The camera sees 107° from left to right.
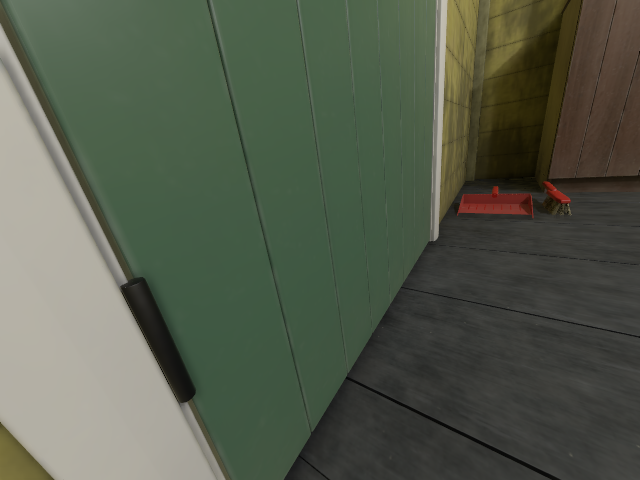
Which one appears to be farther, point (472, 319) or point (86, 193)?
point (472, 319)

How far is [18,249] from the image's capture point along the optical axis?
0.091 m

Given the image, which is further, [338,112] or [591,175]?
[591,175]

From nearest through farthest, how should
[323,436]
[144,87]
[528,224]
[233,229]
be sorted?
1. [144,87]
2. [233,229]
3. [323,436]
4. [528,224]

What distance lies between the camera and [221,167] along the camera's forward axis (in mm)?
171

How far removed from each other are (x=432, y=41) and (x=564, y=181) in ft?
3.273

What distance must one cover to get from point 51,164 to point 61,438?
0.119m

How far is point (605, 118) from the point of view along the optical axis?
3.078 feet

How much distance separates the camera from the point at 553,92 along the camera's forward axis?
1.192 meters

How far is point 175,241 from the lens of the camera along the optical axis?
15.1 centimetres

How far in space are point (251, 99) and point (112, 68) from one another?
8.7cm

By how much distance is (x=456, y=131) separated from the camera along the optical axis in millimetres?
1089

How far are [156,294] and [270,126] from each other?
154mm

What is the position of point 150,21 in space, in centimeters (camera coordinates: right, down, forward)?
(-9.2, -11.9, 13.0)

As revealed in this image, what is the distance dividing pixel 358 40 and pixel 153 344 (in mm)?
389

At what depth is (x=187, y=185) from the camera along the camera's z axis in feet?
0.504

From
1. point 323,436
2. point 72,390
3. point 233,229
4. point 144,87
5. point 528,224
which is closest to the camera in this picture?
point 72,390

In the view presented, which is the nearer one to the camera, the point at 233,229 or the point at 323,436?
the point at 233,229

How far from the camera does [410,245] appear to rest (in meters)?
0.614

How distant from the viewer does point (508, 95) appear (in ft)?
4.596

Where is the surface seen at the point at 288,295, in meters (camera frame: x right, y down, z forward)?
(-0.032, 0.057, 0.244)

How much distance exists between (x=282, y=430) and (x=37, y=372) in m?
0.233

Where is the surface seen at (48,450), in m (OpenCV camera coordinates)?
(-0.117, 0.090, 0.102)
